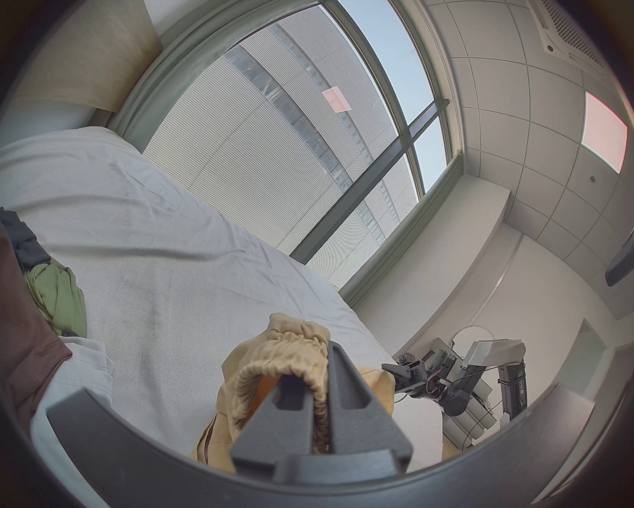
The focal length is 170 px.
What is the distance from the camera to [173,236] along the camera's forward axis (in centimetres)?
38.2

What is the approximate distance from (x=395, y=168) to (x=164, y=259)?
6.242 ft

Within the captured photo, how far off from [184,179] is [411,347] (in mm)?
3054

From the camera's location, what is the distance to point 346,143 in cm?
123.2

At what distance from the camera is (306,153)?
3.713ft

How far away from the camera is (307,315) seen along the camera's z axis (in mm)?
653

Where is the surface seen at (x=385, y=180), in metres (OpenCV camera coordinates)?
(0.681, -0.734, 1.536)

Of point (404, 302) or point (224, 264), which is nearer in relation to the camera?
point (224, 264)

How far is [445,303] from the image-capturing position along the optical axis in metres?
1.692

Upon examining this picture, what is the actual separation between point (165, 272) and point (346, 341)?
2.312 ft

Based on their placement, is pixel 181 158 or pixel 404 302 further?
pixel 404 302

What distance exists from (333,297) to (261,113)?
4.360 ft

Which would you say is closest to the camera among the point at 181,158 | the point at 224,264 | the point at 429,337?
the point at 224,264

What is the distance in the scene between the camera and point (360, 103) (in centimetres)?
108.5

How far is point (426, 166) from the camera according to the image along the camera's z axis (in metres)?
1.777

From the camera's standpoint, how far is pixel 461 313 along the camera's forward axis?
6.217 feet

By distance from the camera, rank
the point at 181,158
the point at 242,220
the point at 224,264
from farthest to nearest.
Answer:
the point at 242,220, the point at 181,158, the point at 224,264

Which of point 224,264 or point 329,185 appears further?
point 329,185

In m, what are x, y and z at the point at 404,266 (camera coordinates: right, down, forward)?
(1.098, 0.150, 1.984)

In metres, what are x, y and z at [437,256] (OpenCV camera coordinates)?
(1.463, 0.026, 1.802)

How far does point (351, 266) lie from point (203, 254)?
1.633 m

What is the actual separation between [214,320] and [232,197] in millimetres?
959

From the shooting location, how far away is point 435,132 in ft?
5.193
